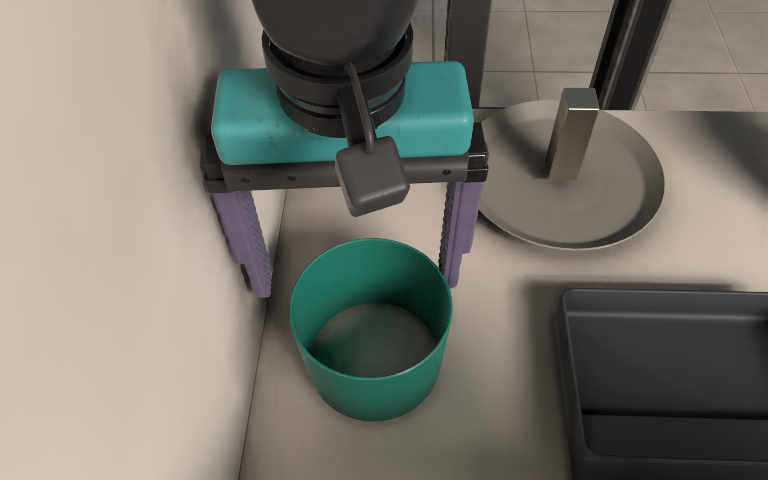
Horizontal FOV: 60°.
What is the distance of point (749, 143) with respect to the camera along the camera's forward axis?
0.632 m

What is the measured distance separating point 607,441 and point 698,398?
0.094 meters

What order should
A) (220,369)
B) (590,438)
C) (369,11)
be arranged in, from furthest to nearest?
(590,438)
(220,369)
(369,11)

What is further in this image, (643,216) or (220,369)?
(643,216)

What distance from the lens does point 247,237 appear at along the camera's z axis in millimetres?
408

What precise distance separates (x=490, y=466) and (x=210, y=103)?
302 mm

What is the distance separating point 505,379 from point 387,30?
12.15 inches

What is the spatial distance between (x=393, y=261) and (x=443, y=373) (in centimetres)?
9.3

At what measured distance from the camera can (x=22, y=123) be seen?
197 mm

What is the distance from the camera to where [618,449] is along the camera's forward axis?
16.90 inches

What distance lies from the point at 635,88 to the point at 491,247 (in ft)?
3.378

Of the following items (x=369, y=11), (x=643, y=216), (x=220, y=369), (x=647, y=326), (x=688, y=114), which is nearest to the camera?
(x=369, y=11)

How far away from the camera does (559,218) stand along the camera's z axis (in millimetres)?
574

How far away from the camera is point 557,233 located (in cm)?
56.3

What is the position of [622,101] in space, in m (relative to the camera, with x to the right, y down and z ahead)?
(0.528, -0.307, 1.461)

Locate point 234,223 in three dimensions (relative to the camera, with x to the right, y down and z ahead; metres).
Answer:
(-0.089, -0.010, 0.395)

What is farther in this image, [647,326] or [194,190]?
[647,326]

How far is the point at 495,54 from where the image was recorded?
2.226 meters

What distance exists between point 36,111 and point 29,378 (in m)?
0.083

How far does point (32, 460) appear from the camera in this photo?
0.676 feet

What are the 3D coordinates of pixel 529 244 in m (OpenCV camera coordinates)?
(0.125, 0.004, 0.567)

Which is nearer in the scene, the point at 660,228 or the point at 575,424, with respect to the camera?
the point at 575,424

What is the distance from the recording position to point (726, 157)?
2.039ft
